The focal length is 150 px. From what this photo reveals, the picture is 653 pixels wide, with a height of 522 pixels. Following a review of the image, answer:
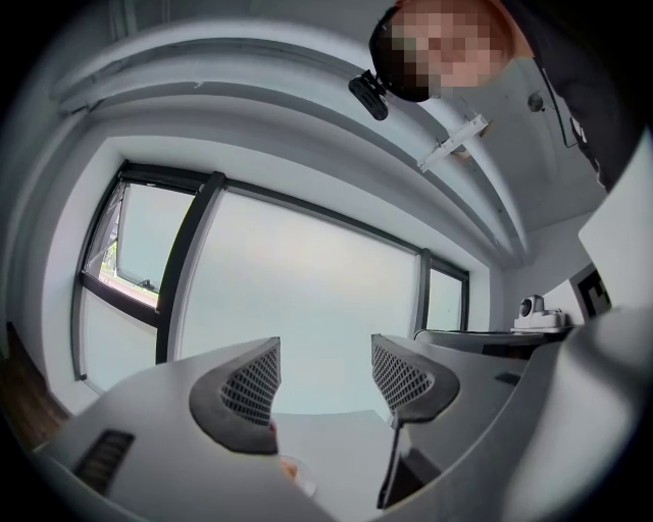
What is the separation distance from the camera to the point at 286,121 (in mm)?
616

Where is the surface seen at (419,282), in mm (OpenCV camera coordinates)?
(790, 181, 1180)

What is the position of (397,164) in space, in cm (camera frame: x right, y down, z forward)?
(41.4, -56.8, 76.6)

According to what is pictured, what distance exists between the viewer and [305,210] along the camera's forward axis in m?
0.927

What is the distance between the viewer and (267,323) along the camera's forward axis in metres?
0.780

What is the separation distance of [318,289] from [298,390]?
0.652 metres

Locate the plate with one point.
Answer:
[302,474]

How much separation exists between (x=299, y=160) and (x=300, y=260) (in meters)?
0.536

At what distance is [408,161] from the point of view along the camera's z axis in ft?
2.352

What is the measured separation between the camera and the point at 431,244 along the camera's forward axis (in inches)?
42.88

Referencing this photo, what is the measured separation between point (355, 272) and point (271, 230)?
1.964 ft

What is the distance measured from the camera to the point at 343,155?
2.369ft

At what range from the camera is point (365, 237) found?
1.100m

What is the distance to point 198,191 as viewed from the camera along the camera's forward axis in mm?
682

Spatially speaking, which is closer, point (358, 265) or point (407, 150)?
point (407, 150)

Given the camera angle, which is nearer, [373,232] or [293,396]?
[293,396]

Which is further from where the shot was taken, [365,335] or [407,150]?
[365,335]

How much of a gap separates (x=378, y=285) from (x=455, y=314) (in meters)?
1.151
